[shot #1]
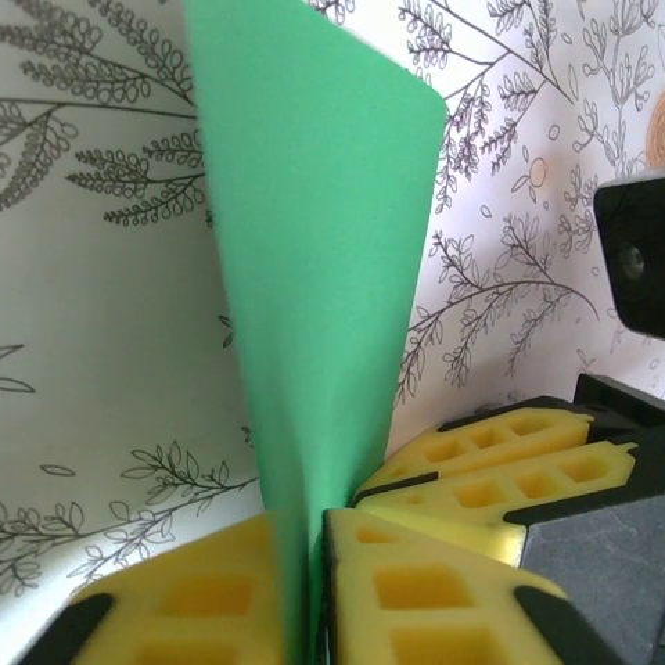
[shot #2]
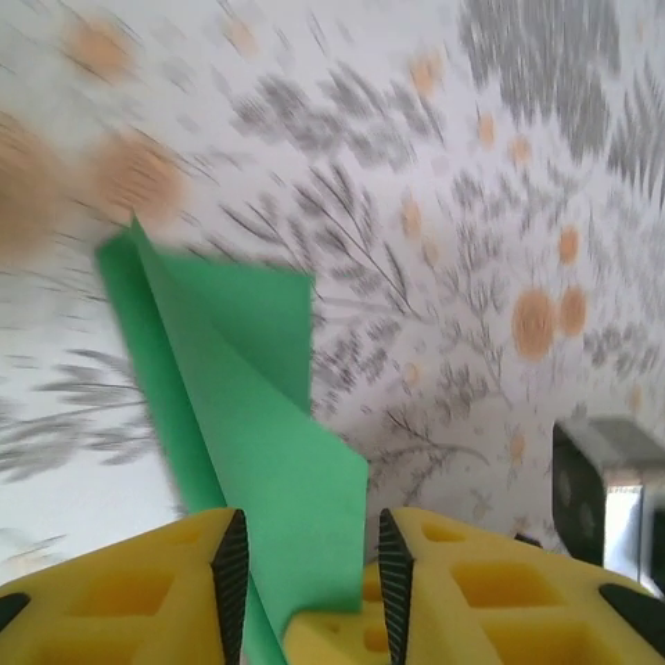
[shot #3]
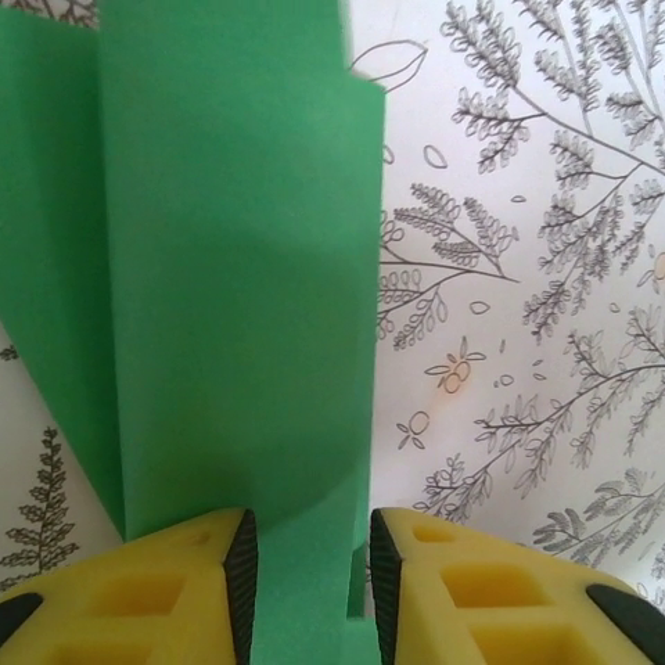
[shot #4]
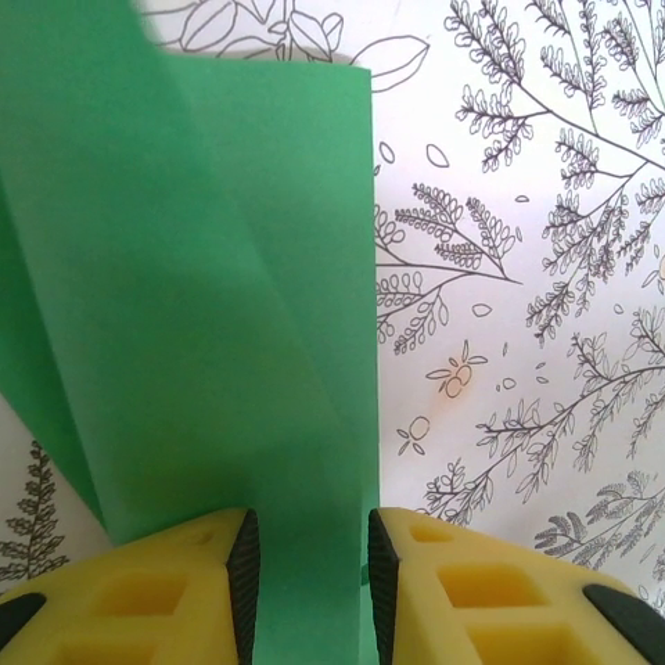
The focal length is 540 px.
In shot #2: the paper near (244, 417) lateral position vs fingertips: Left by 19 mm.
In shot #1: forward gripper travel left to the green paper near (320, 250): 27 mm.
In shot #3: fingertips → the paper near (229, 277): 46 mm.
